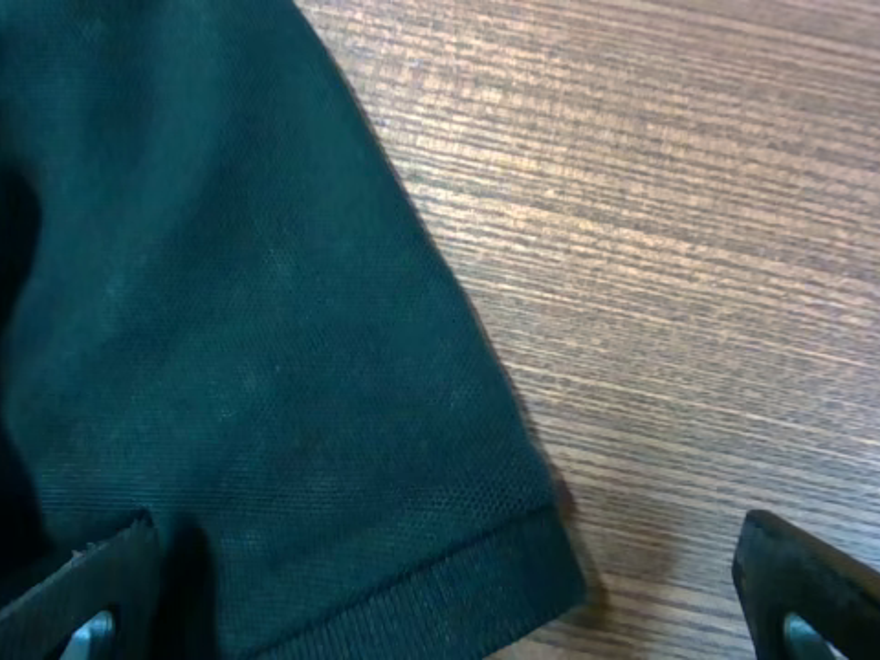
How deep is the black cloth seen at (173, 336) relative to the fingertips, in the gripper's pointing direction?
3.2 centimeters along the approach axis.
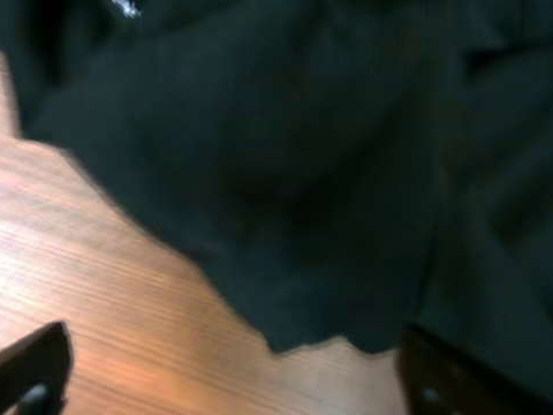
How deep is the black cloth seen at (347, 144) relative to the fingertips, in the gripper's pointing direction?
7.3 centimeters along the approach axis.
